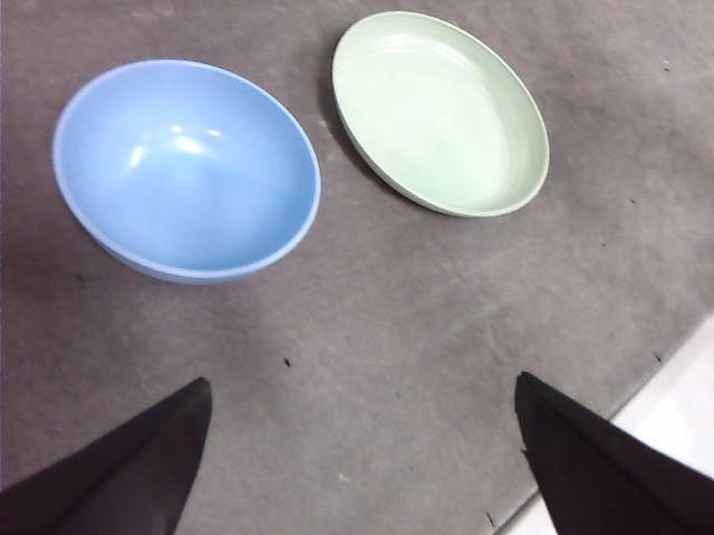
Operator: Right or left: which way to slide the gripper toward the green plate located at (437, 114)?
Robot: right
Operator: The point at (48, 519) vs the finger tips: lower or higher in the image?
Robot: lower
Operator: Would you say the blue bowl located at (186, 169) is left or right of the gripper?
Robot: left
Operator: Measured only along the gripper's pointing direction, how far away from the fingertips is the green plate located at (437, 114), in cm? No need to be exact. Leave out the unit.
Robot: 36
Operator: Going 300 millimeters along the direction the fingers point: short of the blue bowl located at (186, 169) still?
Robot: no
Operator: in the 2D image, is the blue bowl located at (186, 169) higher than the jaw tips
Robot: yes
